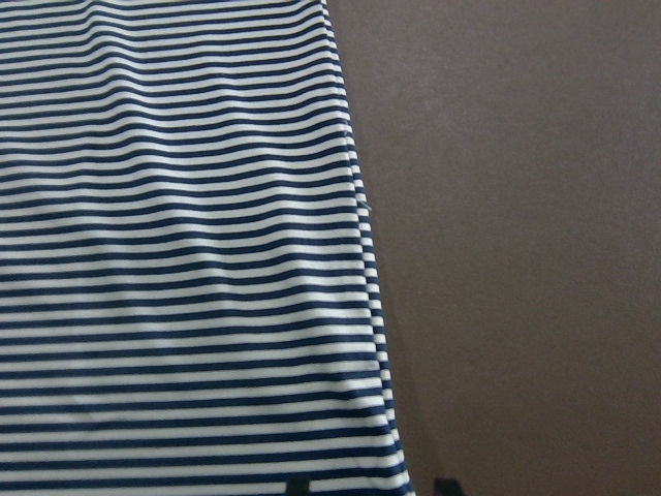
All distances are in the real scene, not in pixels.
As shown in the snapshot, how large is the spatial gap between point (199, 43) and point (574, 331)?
19.9 centimetres

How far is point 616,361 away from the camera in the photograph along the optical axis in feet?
0.561

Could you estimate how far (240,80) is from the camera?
214 mm

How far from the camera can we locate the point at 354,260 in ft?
0.594

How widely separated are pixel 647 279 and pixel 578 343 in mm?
38

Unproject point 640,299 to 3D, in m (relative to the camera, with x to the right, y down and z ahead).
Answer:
(0.115, 0.020, 0.178)

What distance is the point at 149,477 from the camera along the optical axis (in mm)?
162

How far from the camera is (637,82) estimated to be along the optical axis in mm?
207

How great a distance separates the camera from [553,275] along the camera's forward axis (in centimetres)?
18.2

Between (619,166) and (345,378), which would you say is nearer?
(345,378)

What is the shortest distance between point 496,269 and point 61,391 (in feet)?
0.549

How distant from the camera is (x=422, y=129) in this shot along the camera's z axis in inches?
8.02

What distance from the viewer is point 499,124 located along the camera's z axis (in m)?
0.203

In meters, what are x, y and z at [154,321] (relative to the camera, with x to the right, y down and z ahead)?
(-0.067, 0.028, 0.180)

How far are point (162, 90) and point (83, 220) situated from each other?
6.7 cm

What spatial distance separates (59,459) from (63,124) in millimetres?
137

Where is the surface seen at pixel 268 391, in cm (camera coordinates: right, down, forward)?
(-2.3, 5.1, 17.0)

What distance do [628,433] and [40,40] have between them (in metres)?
0.295

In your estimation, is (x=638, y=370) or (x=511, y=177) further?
(x=511, y=177)

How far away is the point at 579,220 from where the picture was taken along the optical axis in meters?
0.188

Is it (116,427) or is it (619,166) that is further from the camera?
(619,166)
